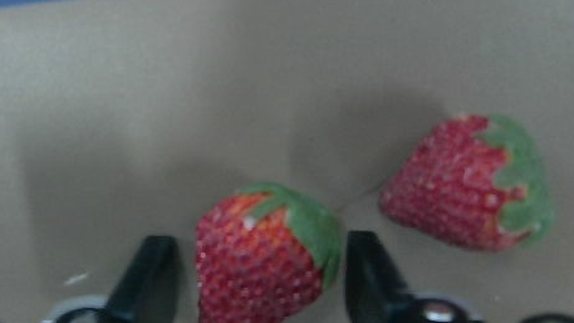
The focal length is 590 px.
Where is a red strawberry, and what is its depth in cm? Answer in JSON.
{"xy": [471, 187], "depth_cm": 12.5}
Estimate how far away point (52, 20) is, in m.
0.126
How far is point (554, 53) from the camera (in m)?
0.145
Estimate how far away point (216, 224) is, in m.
0.132
